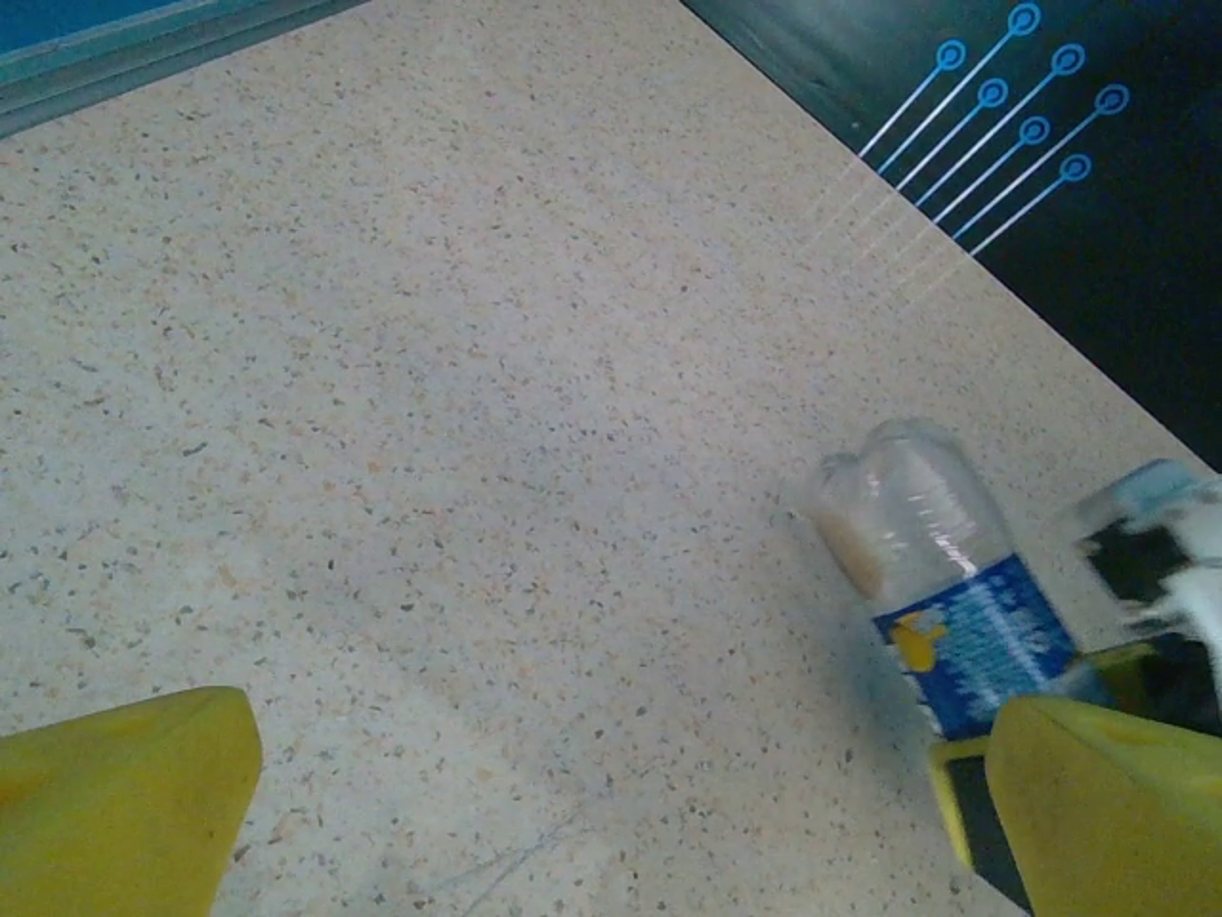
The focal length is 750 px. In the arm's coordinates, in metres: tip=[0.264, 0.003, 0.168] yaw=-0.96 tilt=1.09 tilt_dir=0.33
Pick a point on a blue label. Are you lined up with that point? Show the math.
Blue label: pixel (965, 640)
Spot straight below the gripper: (368, 825)
Error right in the picture ≈ 0.174 m
Error up in the picture ≈ 0.060 m
Picture right, in the arm's axes = (cos(yaw), sin(yaw)) = (cos(-0.96), sin(-0.96)) = (0.574, -0.819)
Picture up, in the arm's axes = (-sin(yaw), cos(yaw)) = (0.819, 0.574)
Move = error right × picture right + error up × picture up = 0.174 × (0.574, -0.819) + 0.060 × (0.819, 0.574) = (0.149, -0.108) m
New position = tip + move = (0.264, 0.003) + (0.149, -0.108) = (0.413, -0.105) m
Length of the move = √(0.149² + (-0.108)²) = 0.184 m
Lined up (within 0.02 m)? 0.184 ≥ 0.02, so no
